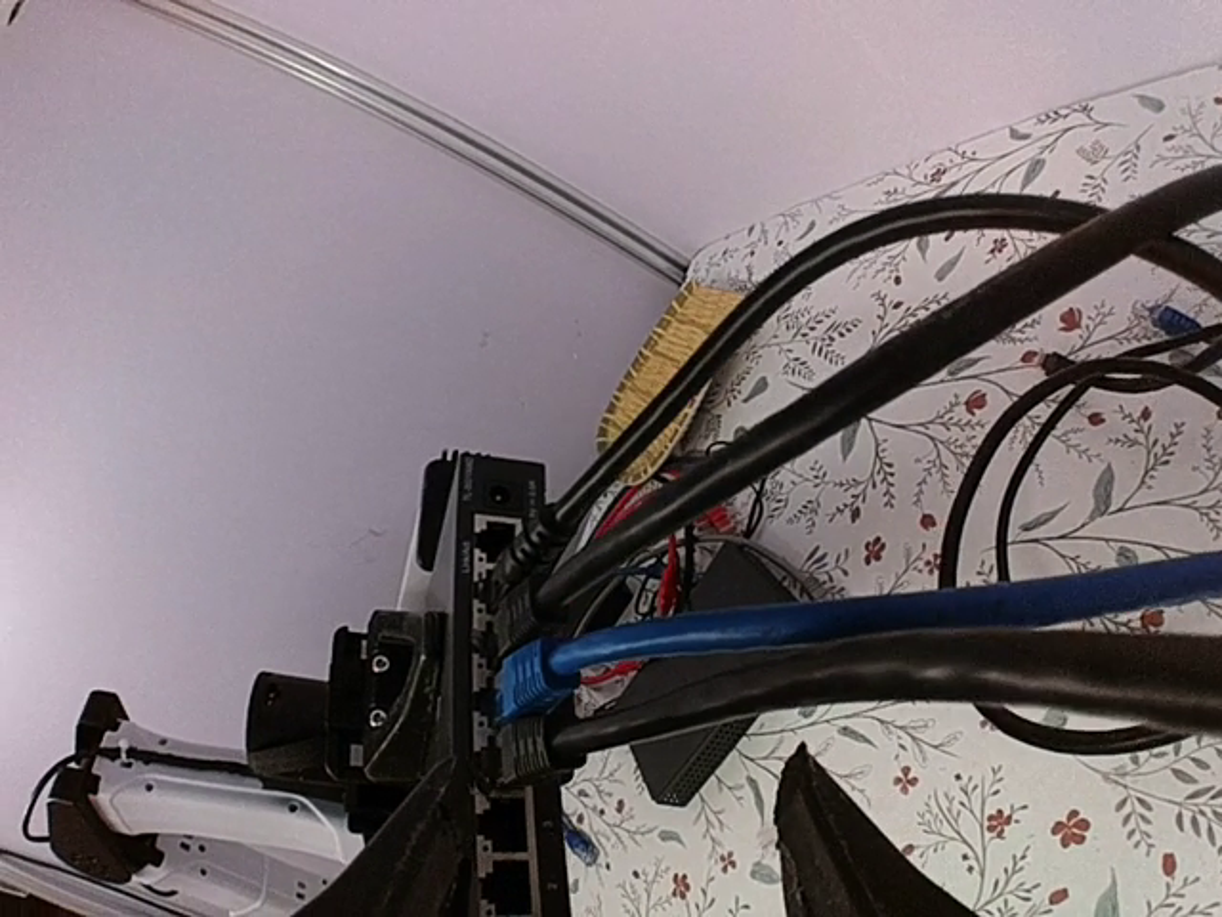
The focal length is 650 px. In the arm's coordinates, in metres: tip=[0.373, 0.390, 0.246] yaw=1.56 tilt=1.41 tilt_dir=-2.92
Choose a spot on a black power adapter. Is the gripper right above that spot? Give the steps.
Black power adapter: at (676, 765)
Going straight down, the gripper lands at: (1097, 825)
Gap right in the image ≈ -0.226 m
Gap up in the image ≈ 0.121 m
Image right, in the arm's axes = (cos(yaw), sin(yaw)) = (cos(1.56), sin(1.56)) = (0.011, 1.000)
Image up, in the arm's axes = (-sin(yaw), cos(yaw)) = (-1.000, 0.011)
Move = gap right × image right + gap up × image up = -0.226 × (0.011, 1.000) + 0.121 × (-1.000, 0.011) = (-0.123, -0.225) m
Target = tip + move = (0.373, 0.390) + (-0.123, -0.225) = (0.250, 0.165) m
Distance to move = √((-0.123)² + (-0.225)²) = 0.256 m
Lined up (within 0.02 m)? 0.256 ≥ 0.02, so no
